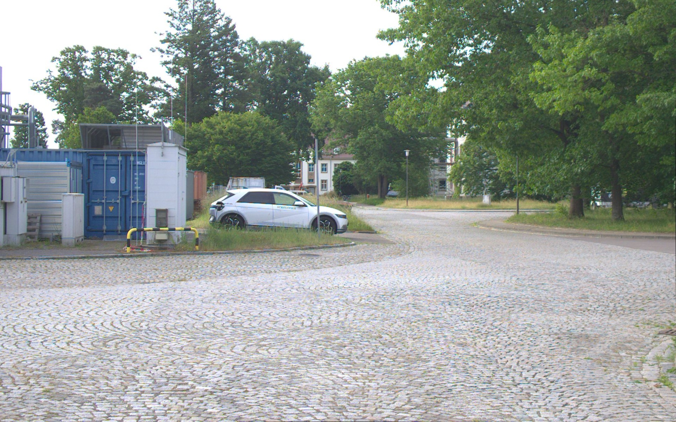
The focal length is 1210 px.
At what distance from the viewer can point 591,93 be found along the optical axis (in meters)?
42.5

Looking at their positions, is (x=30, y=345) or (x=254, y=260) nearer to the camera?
(x=30, y=345)

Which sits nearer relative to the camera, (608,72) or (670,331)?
(670,331)

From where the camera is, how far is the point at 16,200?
2939 centimetres

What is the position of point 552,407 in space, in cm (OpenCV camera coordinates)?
(168, 155, 935)

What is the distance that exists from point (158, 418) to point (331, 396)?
5.49ft

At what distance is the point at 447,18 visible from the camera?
4994cm

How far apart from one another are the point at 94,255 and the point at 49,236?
4547 mm

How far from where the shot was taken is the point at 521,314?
16.6 meters

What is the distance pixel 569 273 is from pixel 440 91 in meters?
34.3

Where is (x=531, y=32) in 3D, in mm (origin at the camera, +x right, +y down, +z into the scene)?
(8043, -7092, 49476)

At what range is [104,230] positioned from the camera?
34780 mm

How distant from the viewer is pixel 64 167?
32.4 metres

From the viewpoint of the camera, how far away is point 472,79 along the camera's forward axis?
51.0 meters

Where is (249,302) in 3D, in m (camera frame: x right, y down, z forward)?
(-1.23, 1.35, 17.12)

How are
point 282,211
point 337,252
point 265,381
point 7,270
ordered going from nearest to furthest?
point 265,381
point 7,270
point 337,252
point 282,211

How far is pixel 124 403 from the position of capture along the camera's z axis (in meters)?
8.76

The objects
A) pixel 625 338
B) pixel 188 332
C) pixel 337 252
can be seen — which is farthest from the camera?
pixel 337 252

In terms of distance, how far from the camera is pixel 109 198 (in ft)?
114

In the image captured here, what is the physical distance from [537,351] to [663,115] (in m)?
30.7

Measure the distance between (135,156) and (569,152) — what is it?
76.3ft

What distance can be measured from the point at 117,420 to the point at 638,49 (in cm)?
3838

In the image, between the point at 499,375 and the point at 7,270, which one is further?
the point at 7,270
